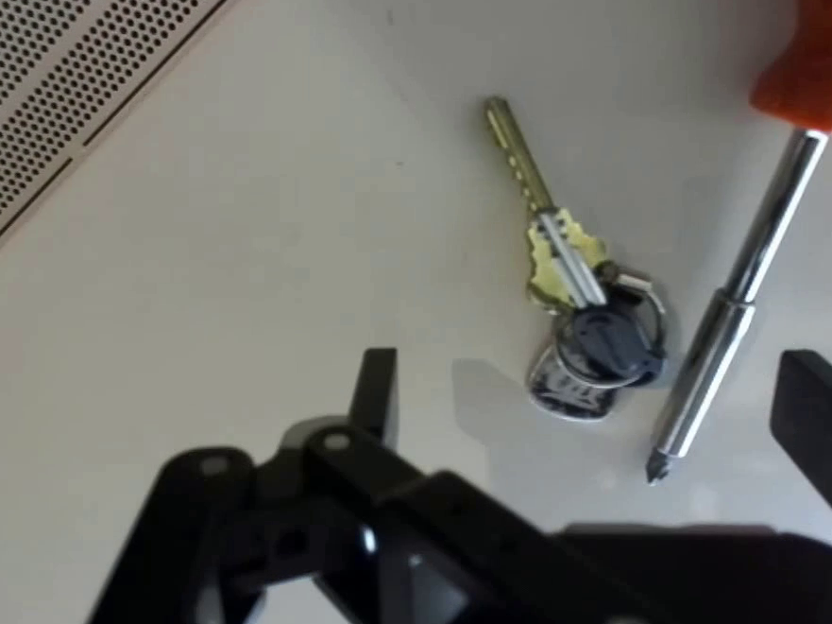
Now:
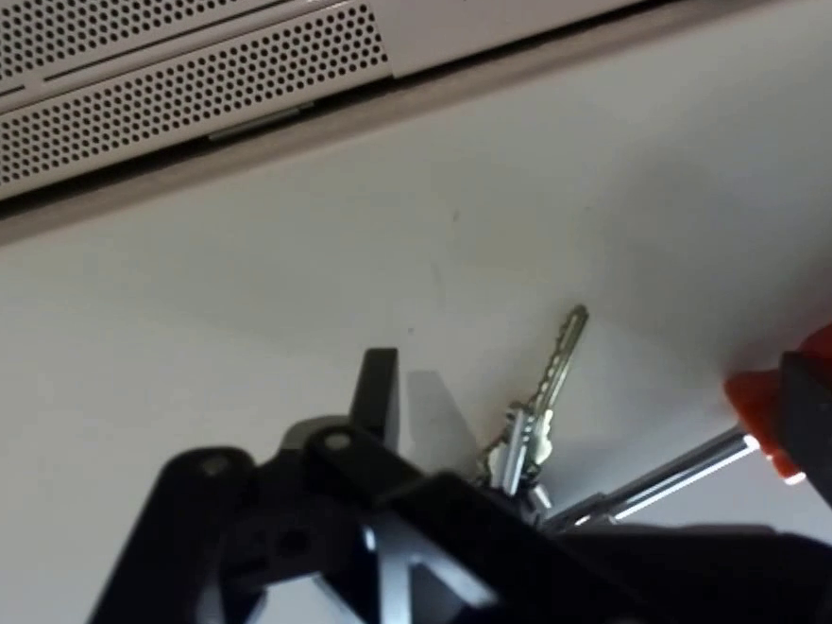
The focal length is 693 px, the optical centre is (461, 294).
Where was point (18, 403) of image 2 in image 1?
[94, 381]
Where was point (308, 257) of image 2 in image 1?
[271, 128]
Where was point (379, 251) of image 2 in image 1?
[334, 92]
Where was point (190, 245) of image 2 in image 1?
[162, 161]
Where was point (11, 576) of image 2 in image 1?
hidden
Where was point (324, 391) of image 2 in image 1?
[351, 267]
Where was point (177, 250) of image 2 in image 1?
[153, 171]
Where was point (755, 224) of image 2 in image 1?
out of view
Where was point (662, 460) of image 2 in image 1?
[742, 211]
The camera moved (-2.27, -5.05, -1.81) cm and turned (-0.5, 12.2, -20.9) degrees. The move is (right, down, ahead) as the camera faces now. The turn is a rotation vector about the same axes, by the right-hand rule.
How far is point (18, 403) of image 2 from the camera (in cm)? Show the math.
Match in image 1: (94, 381)
Lens distortion: small
Corrected for the turn = (94, 381) rotated by (0.5, -12.2, 20.9) degrees = (-127, 201)
Shift in y = 201 - 403 = -202 px
Pixels from centre = 201 - 294 = -93 px
Depth = (focal length × move down - pixels from centre × move ahead) / shift = (693 × (-5.05) - (-93) × (-1.81)) / (-202) = (-3499.65 - 168.33) / (-202) = -3667.98 / (-202) = 18.2 cm
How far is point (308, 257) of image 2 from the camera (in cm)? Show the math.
Match in image 1: (271, 128)
Lens distortion: small
Corrected for the turn = (271, 128) rotated by (0.5, -12.2, 20.9) degrees = (184, 20)
Shift in y = 20 - 257 = -237 px
Pixels from centre = 20 - 294 = -274 px
Depth = (focal length × move down - pixels from centre × move ahead) / shift = (693 × (-5.05) - (-274) × (-1.81)) / (-237) = (-3499.65 - 495.94) / (-237) = -3995.59 / (-237) = 16.9 cm
